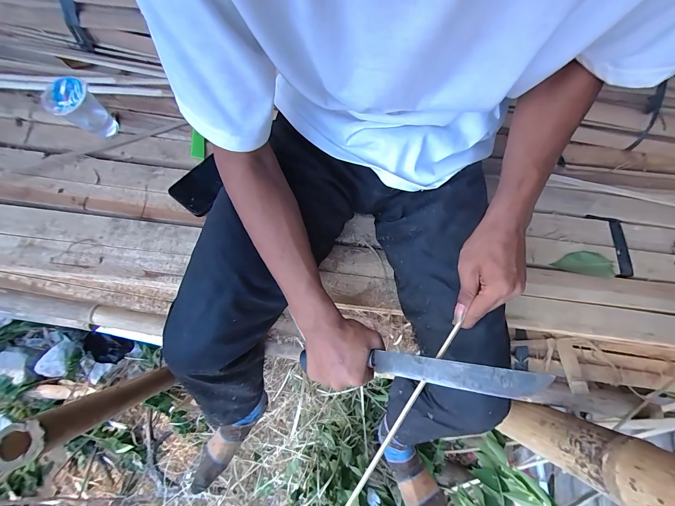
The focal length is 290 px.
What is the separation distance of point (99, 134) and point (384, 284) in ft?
1.900

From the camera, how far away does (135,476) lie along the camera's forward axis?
1048 mm

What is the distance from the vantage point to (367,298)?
1.526ft

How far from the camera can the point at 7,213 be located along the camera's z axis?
1.505 ft

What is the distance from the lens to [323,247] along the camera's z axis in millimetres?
435

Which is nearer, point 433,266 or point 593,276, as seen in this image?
point 433,266

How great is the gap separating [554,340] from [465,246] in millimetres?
355

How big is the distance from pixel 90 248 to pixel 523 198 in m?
0.613

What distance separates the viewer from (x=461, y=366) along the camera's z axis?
1.031ft

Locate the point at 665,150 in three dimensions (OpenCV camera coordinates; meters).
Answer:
(0.651, -0.204, 0.578)

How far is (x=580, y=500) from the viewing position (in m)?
0.962

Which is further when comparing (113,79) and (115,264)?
(113,79)

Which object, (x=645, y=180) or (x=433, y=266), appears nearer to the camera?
(x=433, y=266)

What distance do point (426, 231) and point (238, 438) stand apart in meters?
0.631

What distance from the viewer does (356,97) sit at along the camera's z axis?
0.299 m

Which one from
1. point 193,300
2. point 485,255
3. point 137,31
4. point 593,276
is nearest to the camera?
point 485,255

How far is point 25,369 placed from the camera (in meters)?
1.108

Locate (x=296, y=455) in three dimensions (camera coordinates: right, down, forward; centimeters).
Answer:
(-13.9, 67.9, 97.8)

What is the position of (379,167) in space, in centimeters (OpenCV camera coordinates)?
(5.5, -11.3, 38.5)

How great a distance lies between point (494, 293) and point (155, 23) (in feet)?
1.259

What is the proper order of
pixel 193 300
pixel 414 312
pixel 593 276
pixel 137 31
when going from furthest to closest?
pixel 137 31 → pixel 593 276 → pixel 414 312 → pixel 193 300

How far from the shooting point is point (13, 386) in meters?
1.081

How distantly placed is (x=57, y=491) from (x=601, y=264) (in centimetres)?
169.8
